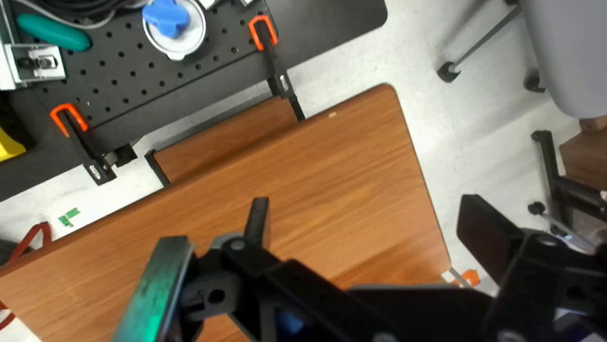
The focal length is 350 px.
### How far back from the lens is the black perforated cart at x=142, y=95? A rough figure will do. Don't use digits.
forty-five centimetres

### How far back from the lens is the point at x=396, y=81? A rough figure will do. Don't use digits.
one hundred twenty-four centimetres

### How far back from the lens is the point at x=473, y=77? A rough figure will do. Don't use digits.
one hundred twenty-nine centimetres

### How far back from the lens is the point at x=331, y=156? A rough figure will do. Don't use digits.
forty-nine centimetres

